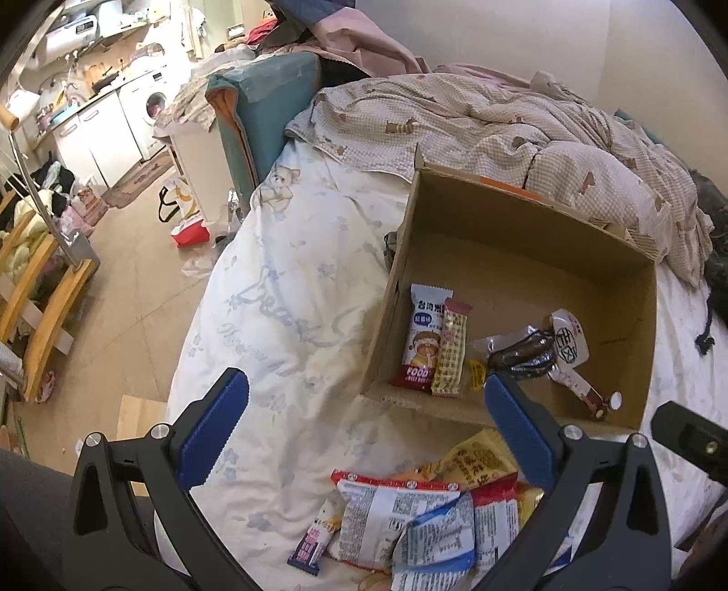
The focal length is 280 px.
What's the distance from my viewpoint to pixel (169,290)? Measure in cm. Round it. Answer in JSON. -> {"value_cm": 91}
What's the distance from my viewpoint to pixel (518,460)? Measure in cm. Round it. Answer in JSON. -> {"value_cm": 7}
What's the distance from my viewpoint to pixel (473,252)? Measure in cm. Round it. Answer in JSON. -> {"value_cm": 30}
